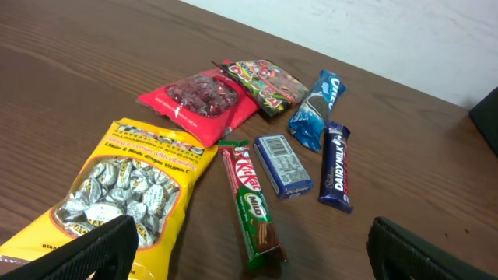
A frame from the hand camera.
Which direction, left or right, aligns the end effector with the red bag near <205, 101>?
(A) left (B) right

A

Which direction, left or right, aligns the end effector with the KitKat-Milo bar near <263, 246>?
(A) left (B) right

B

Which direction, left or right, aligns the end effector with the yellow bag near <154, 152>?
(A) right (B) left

B

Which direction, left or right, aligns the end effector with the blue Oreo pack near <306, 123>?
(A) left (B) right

B

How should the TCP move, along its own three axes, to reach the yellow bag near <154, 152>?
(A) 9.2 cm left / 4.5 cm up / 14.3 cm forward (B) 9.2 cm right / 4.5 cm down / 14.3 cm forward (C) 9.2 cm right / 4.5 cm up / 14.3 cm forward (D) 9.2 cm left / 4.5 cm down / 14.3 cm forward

D

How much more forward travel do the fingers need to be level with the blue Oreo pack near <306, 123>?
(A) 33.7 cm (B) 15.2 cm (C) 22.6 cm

C

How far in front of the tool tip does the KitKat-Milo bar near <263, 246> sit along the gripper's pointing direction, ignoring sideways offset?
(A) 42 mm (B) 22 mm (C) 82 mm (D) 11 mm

C

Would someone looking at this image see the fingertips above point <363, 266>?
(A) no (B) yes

B

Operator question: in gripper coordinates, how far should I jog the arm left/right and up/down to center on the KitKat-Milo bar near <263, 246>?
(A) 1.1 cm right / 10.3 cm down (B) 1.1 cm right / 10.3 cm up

A

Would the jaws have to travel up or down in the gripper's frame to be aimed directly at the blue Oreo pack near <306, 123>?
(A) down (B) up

A

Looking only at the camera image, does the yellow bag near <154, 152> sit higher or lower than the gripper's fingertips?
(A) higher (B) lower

A

